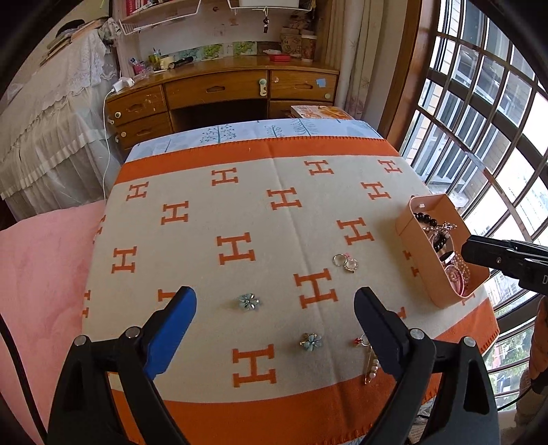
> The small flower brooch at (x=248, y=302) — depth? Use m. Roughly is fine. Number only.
0.22
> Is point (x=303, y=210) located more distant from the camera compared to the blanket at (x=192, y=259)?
Yes
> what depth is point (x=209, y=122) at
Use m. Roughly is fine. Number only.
0.99
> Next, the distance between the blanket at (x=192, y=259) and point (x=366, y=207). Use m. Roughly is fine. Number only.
0.28
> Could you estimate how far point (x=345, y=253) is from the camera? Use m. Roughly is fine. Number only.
0.27
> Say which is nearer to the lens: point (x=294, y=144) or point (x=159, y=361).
point (x=159, y=361)
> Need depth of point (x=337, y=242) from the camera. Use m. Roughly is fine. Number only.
0.28
